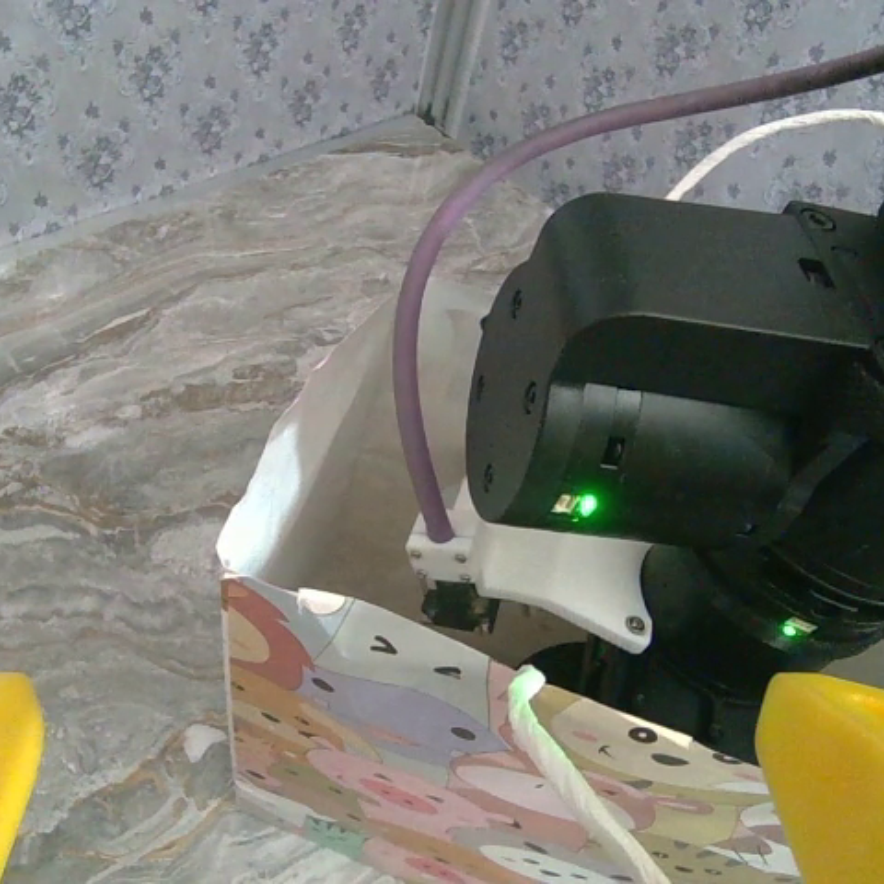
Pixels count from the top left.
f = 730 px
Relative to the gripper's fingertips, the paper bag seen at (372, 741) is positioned 0 in to the left, 4 in down and 3 in forward.
